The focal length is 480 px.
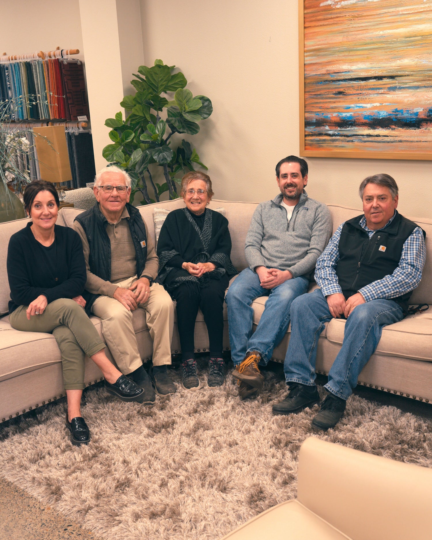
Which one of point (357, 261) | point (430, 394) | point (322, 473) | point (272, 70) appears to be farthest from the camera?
point (272, 70)

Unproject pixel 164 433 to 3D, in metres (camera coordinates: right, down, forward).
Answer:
(-0.23, 0.75, 2.20)

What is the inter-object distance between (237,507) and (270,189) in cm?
252

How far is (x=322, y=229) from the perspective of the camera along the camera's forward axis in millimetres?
2883

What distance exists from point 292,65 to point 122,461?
277 cm

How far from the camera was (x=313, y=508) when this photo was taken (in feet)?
3.86

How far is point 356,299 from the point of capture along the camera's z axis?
8.00 feet

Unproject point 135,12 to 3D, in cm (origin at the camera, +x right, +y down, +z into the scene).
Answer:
(-68, -219, 408)

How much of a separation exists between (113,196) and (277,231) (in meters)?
1.01

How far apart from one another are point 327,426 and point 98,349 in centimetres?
115

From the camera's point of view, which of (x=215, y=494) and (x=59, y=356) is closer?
(x=215, y=494)

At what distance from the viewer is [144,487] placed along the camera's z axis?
1.86 metres

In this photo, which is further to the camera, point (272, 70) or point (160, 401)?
point (272, 70)

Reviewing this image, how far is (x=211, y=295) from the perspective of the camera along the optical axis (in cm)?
275

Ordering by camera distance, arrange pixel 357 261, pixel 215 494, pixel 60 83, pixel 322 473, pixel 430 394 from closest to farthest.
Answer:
pixel 322 473 < pixel 215 494 < pixel 430 394 < pixel 357 261 < pixel 60 83

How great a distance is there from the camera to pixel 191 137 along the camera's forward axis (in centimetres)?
409

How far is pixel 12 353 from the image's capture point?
217cm

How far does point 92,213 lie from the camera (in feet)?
9.12

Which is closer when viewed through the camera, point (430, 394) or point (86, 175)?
point (430, 394)

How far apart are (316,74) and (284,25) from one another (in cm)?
44

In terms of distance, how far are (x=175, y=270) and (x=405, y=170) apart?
1573mm

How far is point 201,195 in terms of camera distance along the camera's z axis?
3.02 m

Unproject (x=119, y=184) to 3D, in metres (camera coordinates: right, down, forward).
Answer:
(-0.55, -0.49, 2.76)
